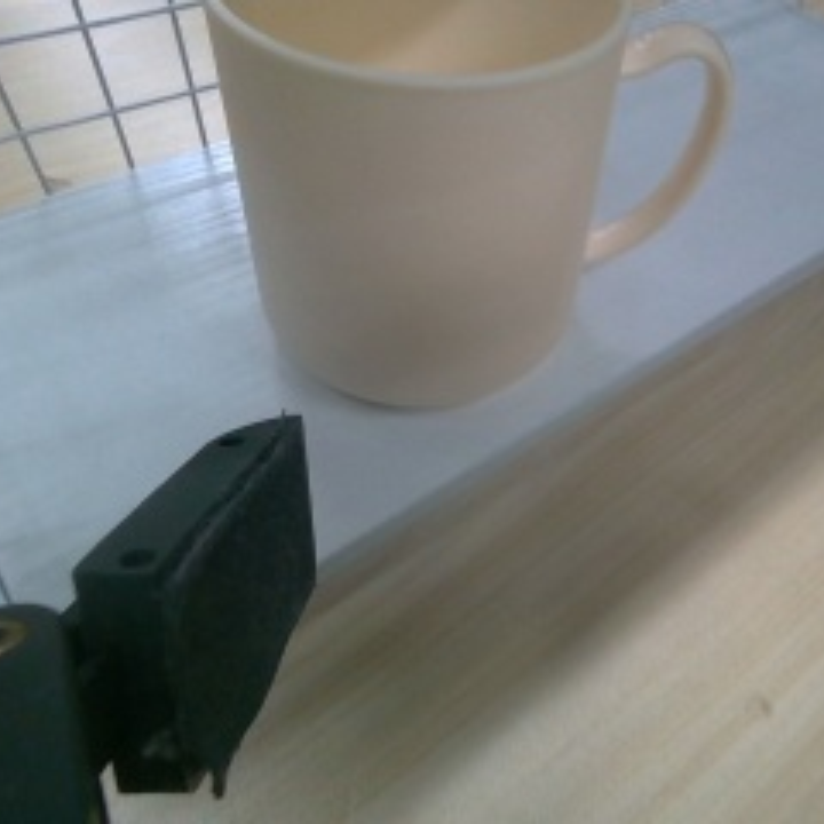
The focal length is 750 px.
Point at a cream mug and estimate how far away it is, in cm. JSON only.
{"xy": [420, 111], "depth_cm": 12.3}
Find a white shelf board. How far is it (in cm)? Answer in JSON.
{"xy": [77, 317], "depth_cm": 19.9}
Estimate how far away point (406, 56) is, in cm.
17.8
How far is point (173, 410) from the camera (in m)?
0.184
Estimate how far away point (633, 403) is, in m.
0.222
